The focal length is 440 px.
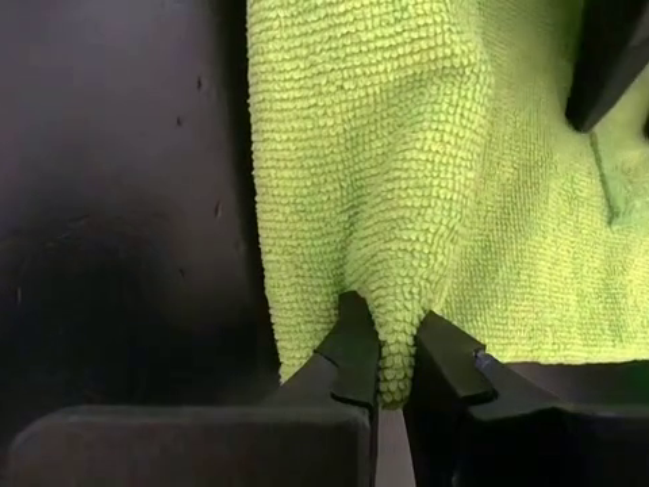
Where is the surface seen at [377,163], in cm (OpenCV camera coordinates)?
(1.2, -1.8, 9.9)

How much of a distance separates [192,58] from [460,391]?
9.5 cm

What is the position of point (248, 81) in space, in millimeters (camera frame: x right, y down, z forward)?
(-19, -41, 113)

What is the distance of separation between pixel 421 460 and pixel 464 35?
0.09 meters

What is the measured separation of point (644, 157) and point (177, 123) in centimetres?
17.1

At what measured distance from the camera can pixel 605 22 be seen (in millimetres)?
132

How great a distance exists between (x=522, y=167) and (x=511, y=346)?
2.37 inches

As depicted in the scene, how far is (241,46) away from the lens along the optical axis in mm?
112

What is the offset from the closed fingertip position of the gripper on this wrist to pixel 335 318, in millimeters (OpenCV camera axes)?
(-13, -2, -5)

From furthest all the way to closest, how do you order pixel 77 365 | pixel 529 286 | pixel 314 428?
1. pixel 529 286
2. pixel 77 365
3. pixel 314 428

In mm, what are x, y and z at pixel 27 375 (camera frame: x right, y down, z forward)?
(-61, 27, 92)

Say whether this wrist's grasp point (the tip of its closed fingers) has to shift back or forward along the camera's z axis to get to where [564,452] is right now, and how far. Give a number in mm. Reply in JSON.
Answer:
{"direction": "back", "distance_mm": 71}

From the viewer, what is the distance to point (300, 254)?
10.4 cm

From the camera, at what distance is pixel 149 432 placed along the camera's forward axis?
0.04 metres

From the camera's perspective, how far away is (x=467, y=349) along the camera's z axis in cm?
7.4

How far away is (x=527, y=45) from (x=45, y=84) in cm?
14.2

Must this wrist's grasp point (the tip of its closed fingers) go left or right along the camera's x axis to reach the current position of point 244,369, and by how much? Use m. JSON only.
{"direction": "left", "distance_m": 0.036}

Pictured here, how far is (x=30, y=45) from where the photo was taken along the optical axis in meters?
0.09

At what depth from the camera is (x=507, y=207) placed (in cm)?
14.1

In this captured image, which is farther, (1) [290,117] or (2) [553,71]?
(2) [553,71]

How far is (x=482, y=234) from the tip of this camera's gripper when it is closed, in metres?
0.05

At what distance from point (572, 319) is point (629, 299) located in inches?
1.32

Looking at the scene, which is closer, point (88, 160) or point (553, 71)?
point (88, 160)

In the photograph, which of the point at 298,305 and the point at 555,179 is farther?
the point at 555,179

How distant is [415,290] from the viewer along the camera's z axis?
0.296 feet

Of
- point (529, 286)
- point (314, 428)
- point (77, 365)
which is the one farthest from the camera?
point (529, 286)

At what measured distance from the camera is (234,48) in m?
0.11
